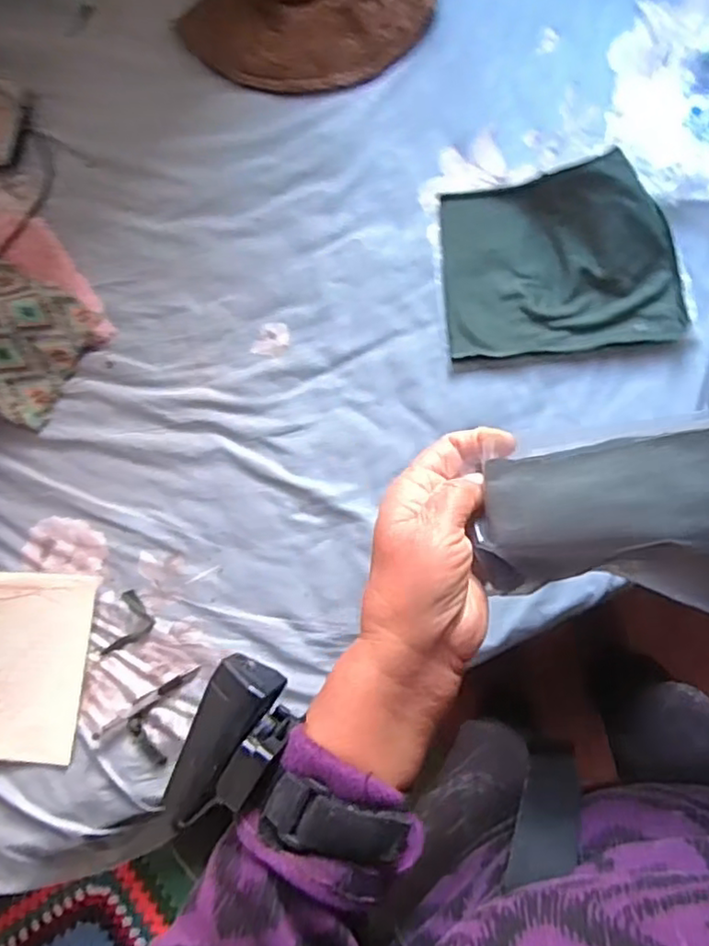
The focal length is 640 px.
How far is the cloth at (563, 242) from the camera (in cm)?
73.6
